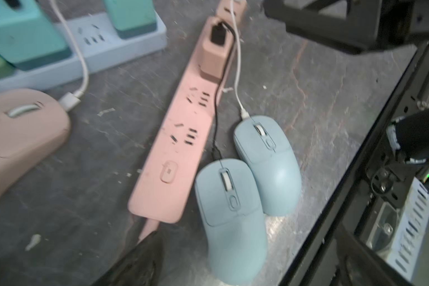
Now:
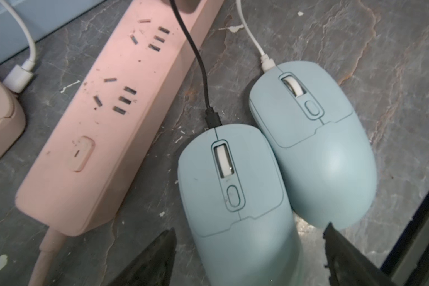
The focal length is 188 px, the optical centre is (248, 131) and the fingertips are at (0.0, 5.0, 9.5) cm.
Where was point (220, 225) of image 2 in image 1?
[224, 219]
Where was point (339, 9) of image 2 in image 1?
[286, 88]
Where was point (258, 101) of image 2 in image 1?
[240, 137]
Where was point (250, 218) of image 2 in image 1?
[242, 215]
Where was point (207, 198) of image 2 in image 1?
[216, 202]
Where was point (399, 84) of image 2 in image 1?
[316, 134]
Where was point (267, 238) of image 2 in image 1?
[251, 227]
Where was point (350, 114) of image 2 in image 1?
[289, 149]
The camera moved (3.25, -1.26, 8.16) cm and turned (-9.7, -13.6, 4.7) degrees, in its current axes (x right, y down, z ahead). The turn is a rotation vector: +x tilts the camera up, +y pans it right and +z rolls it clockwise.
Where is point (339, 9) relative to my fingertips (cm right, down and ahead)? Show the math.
In image 1: (286, 88)
Lens distortion: small, but non-square pixels can throw off triangulation
Depth ~ 16.2 cm
Right of the camera ~ 7.8 cm
Down from the camera ~ -9.9 cm
Offset = (right, down, depth) - fingertips = (7.8, -9.9, 16.2) - (0.0, 5.0, 9.5) = (7.8, -14.9, 6.7) cm
Between the fingers? no
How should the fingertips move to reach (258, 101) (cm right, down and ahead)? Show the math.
In image 1: (240, 137)
Lens distortion: small
With the camera's turn undone = (240, 137) rotated by (9.7, 13.6, -4.7) degrees = (284, 103)
Parallax in x = 284 - 258 = 26 px
Pixels from centre = 284 - 248 = 36 px
Depth = (focal length * move right - pixels from centre * move ahead) / parallax = (188 * 3.25 - 36 * 8.16) / 26 = (611 - 293.76) / 26 = 317.24 / 26 = 12.2 cm
Right of the camera ~ 0.7 cm
Down from the camera ~ -1.8 cm
Offset = (right, down, depth) - fingertips = (0.7, -1.8, 12.2) - (0.0, 5.0, 9.5) = (0.7, -6.8, 2.7) cm
Between the fingers? no
